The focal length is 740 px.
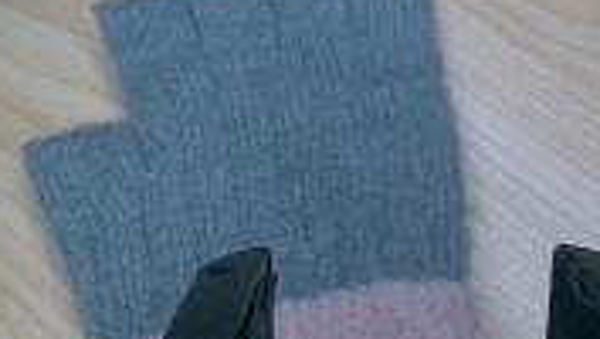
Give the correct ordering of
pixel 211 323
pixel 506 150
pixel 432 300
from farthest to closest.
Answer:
1. pixel 506 150
2. pixel 432 300
3. pixel 211 323

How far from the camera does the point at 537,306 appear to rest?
0.17 m

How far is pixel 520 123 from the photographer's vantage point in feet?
0.63

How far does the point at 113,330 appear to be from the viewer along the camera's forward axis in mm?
166

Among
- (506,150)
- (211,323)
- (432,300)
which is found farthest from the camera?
(506,150)

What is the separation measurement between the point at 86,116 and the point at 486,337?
12.3cm

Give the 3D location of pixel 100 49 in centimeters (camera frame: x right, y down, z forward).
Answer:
(-5.7, -3.4, 22.2)

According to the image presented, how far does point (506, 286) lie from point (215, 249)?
70mm

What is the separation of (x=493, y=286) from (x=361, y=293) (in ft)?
0.10

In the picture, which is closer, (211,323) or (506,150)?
(211,323)

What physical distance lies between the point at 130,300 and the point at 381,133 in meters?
0.07

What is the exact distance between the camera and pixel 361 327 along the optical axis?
0.549 feet

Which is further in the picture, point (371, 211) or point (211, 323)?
point (371, 211)

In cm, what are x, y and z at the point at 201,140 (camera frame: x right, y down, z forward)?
(-2.5, -0.7, 19.2)

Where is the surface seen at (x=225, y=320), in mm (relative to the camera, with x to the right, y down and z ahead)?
(-8, 17, 83)

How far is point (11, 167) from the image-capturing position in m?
0.20

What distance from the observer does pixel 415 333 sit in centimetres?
16.6

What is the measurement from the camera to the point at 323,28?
0.21 meters

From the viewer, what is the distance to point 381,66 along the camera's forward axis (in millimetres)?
201

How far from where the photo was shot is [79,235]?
0.18 m

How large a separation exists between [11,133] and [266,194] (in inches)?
3.09

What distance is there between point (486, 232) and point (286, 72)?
68 millimetres
